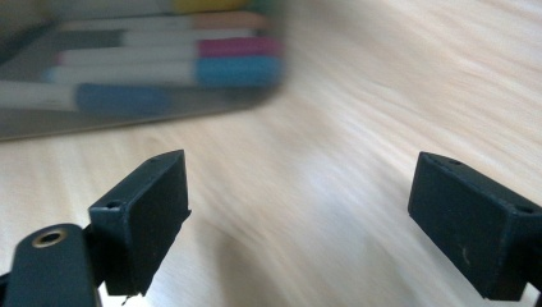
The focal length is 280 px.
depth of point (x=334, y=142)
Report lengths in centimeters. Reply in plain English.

Point (x=334, y=142) sits 14.5cm from the camera.

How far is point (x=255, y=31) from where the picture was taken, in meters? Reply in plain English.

The camera sees point (x=255, y=31) at a depth of 0.165m.

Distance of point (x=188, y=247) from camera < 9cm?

No

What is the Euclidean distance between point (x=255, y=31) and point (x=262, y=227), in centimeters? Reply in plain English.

The actual distance between point (x=255, y=31) and point (x=262, y=227) is close to 11.4cm.

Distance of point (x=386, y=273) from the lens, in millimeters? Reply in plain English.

From the viewpoint of this photo, point (x=386, y=273) is 109mm away.

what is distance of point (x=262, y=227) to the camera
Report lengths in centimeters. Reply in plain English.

In camera coordinates, point (x=262, y=227) has a depth of 12.1cm.

